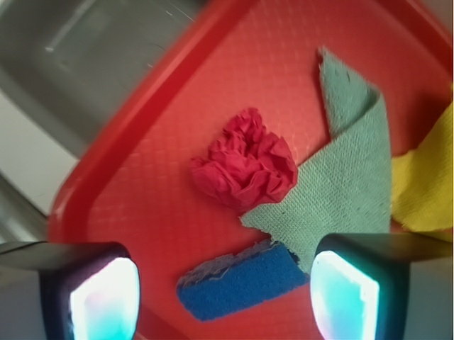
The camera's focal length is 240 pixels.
The camera sees the yellow cloth located at x=425, y=185 at a depth of 14.1 cm.
The estimated depth of the red paper located at x=246, y=168 from the camera is 12.7 cm.
A gripper closing on the blue sponge located at x=242, y=280 needs an opening of about 3.3 cm.
The estimated distance from the yellow cloth located at x=425, y=185 to the red paper located at x=246, y=168 is 12.1 cm.
